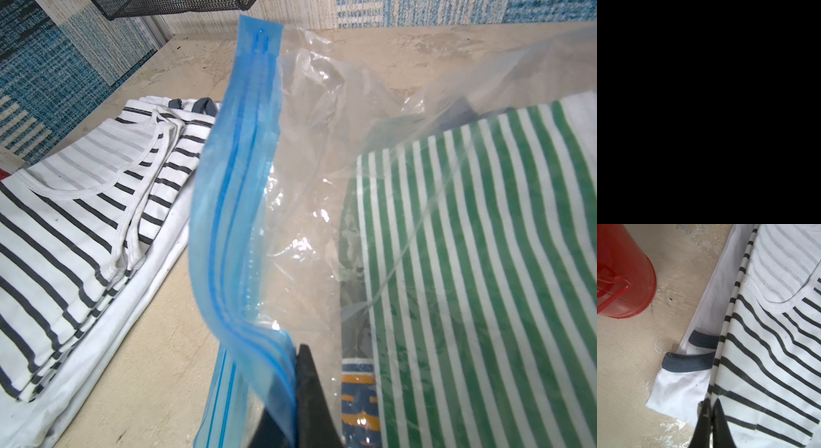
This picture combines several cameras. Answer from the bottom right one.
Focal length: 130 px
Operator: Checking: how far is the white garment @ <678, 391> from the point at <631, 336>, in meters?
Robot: Just about 0.092 meters.
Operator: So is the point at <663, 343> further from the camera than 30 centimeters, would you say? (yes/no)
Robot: no
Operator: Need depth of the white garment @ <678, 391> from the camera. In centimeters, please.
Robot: About 16.4 centimeters from the camera.
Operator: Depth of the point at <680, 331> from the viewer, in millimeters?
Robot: It's about 172 millimeters away.
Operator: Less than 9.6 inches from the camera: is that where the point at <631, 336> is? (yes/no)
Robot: yes
